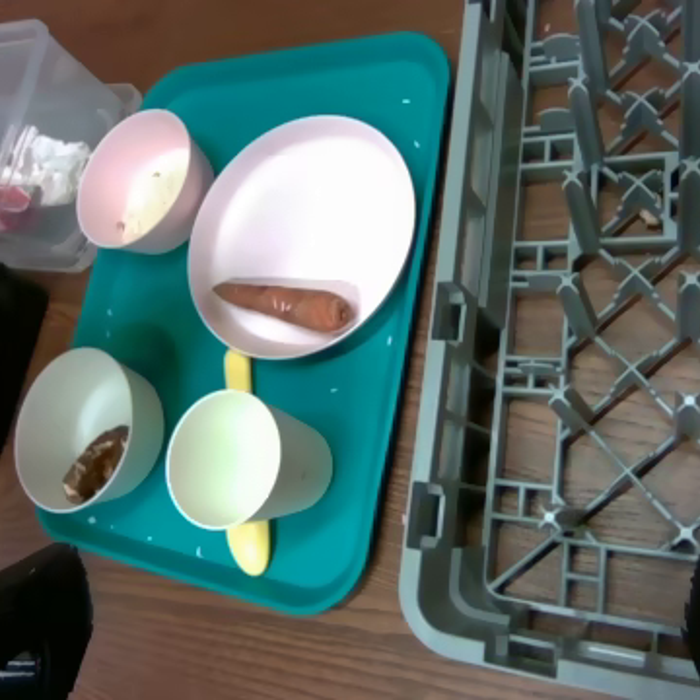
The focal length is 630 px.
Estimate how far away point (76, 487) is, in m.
0.423
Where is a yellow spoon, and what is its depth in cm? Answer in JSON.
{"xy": [251, 547], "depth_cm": 41.3}
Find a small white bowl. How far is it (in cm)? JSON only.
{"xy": [88, 397], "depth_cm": 49.6}
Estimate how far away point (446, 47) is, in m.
0.464
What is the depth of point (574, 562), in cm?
33.0
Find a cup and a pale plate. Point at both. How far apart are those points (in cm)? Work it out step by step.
Cup: at (247, 469), depth ~ 36.2 cm
Pale plate: at (304, 224), depth ~ 47.2 cm
Gap in the image plane ~ 16.3 cm
Depth gap = 47.2 - 36.2 = 11.0 cm
Distance = sqrt(gap in the image plane**2 + depth gap**2) = sqrt(16.3**2 + 11.0**2) = 19.7 cm
